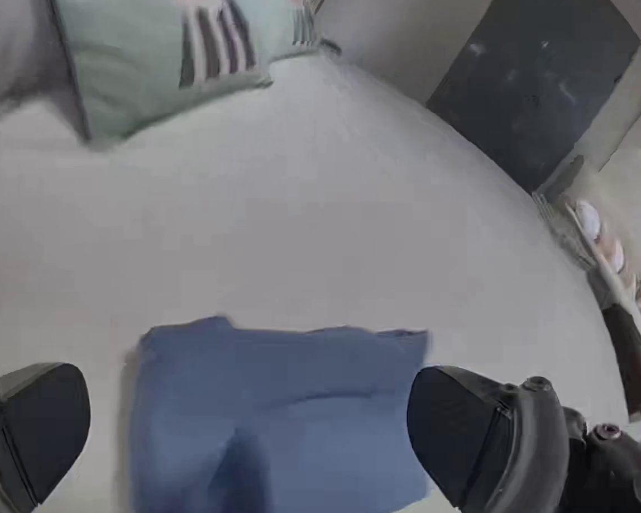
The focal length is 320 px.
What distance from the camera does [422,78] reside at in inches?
93.70

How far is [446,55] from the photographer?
7.209 ft

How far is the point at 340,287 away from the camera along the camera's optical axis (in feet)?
1.053

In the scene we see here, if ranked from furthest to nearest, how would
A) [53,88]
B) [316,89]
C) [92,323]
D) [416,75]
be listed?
[416,75] > [316,89] > [53,88] > [92,323]

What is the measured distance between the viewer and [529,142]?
98.06 inches

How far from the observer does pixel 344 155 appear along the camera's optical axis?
0.502 m

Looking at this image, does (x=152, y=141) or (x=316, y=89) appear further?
(x=316, y=89)

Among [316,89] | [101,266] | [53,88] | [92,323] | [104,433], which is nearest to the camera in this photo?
[104,433]

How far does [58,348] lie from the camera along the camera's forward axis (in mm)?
155

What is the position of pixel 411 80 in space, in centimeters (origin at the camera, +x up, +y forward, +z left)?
(146.7, 240.8, -84.6)

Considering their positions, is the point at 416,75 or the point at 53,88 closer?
the point at 53,88

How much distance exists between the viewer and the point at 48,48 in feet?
0.703

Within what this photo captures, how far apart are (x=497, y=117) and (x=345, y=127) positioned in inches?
102.80

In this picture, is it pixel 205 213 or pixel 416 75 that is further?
pixel 416 75

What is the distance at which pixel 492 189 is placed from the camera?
857 mm

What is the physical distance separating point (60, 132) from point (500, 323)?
2.068 ft

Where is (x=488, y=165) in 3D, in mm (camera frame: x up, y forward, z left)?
(311, 1054, -636)

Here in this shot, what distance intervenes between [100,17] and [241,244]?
0.290m

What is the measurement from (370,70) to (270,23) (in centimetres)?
216.3

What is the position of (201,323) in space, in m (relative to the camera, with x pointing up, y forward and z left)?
(-0.050, 0.217, 0.085)

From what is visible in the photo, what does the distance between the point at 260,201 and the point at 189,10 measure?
265mm

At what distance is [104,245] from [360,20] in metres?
2.775

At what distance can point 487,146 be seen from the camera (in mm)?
2635
